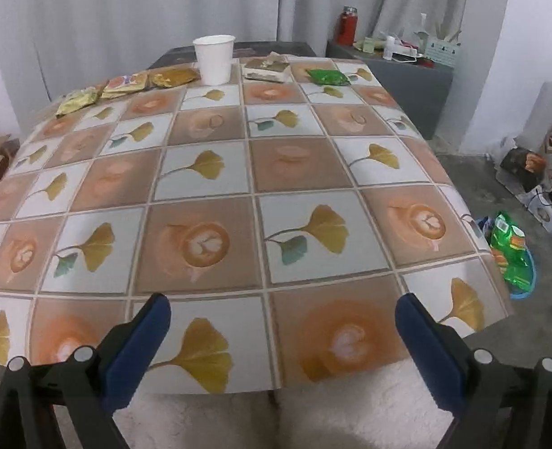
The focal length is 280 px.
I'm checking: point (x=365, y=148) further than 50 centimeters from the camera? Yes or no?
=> no
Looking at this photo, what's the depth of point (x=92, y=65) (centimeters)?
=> 87.3 centimeters
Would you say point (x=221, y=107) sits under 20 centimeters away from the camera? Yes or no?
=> no
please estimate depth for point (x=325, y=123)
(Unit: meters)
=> 0.347 meters
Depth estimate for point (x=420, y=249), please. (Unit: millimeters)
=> 212 millimeters
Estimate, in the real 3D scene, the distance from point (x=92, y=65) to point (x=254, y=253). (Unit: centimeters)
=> 125.7 centimeters
